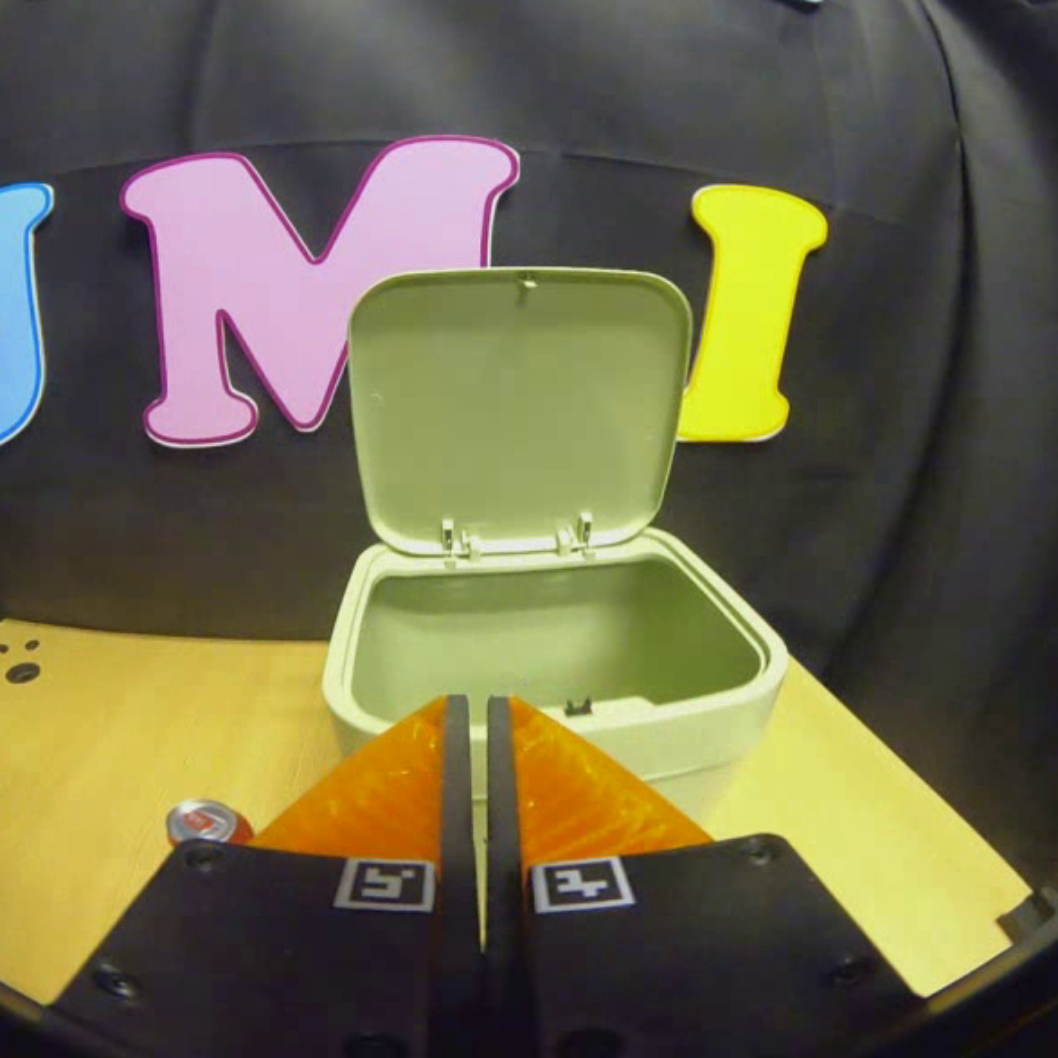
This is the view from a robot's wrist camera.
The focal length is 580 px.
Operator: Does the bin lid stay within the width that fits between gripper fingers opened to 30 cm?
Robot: yes
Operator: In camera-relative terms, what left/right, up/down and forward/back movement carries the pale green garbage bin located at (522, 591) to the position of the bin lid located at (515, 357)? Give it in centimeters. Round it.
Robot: left by 1; up by 16; back by 3
